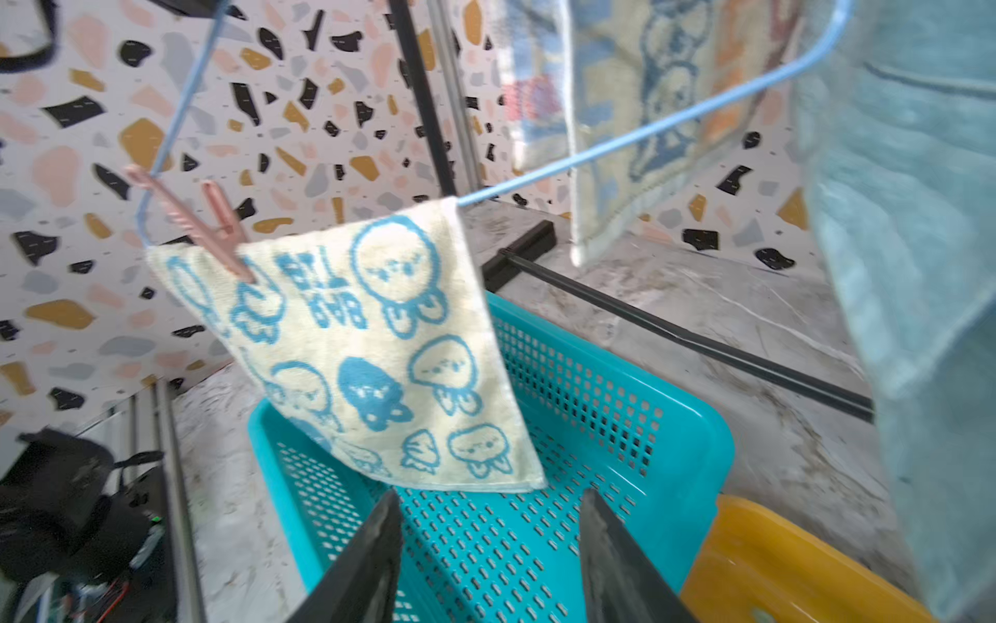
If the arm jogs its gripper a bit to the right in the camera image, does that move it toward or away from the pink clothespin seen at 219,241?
Away from
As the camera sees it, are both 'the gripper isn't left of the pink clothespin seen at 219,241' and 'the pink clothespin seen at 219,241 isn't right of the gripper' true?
Yes
